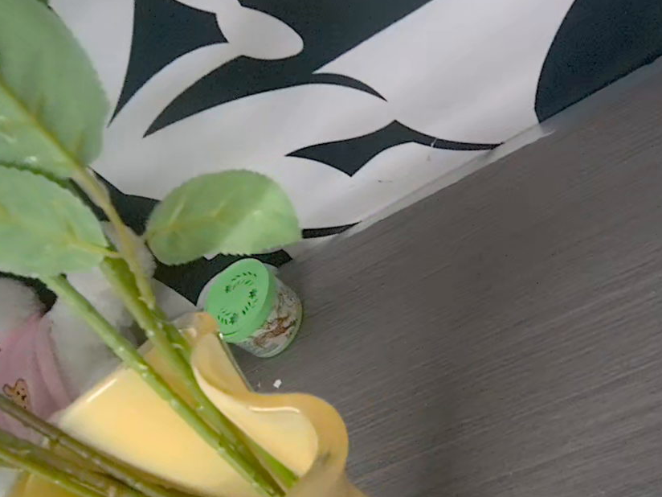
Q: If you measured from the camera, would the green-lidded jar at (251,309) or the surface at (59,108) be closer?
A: surface at (59,108)
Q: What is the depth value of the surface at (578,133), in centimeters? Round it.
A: 41
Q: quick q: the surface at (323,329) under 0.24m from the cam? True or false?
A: false
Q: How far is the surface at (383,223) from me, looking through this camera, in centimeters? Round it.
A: 49
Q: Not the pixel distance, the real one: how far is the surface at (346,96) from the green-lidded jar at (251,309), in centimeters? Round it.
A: 17
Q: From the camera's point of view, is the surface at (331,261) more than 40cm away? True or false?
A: true
